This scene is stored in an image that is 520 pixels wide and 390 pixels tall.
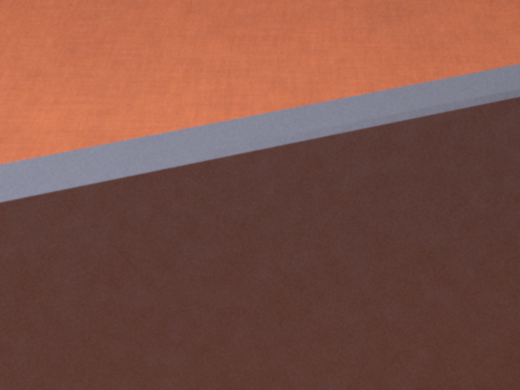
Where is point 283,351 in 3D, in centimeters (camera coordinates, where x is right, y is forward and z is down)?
(0.5, 24.7, 3.3)

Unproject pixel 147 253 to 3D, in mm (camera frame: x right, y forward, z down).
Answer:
(-20, 207, 10)

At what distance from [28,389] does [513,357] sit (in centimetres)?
12.4

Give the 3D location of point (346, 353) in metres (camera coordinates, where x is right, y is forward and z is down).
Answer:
(0.019, 0.258, 0.034)

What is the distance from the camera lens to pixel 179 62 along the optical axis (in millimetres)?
749

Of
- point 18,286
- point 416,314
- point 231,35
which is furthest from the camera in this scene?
point 231,35

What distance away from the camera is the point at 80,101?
2.297 feet

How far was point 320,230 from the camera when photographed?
0.22 metres

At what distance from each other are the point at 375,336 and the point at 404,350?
13mm

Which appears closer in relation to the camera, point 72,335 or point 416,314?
point 72,335

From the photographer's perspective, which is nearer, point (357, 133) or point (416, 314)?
point (357, 133)

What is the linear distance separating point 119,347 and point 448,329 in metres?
0.08

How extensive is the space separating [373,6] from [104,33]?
0.19 metres

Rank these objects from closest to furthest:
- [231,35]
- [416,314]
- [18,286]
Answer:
1. [18,286]
2. [416,314]
3. [231,35]

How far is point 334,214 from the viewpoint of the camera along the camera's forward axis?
0.717 feet

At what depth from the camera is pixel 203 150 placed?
0.19 metres

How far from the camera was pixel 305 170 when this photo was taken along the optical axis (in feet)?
0.68

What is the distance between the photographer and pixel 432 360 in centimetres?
27.5

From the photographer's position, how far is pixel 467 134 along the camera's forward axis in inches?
8.48

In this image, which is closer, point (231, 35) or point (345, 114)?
point (345, 114)

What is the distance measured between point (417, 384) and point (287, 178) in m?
0.10

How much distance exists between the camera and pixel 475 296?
0.26m

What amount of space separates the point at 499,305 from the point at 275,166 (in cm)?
8.8
